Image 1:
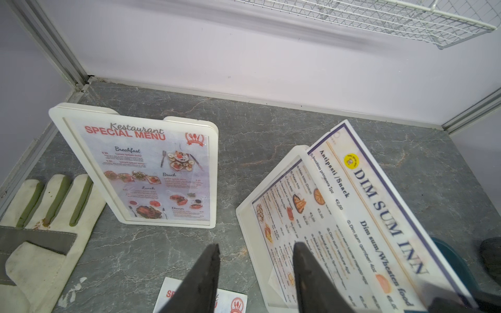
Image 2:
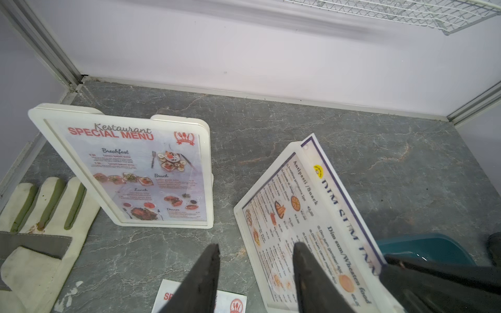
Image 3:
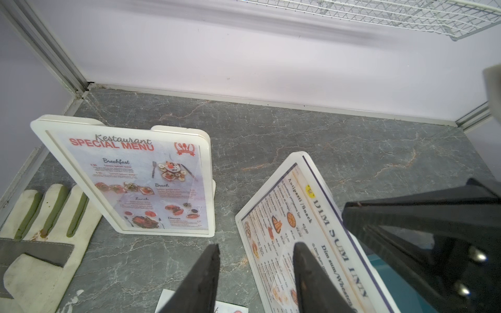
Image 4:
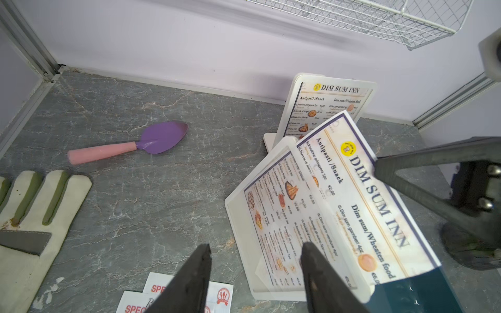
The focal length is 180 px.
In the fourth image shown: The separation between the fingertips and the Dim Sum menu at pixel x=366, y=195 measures 0.119 meters.
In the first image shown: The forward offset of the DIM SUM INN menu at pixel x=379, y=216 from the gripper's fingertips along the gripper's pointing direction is 0.043 meters.
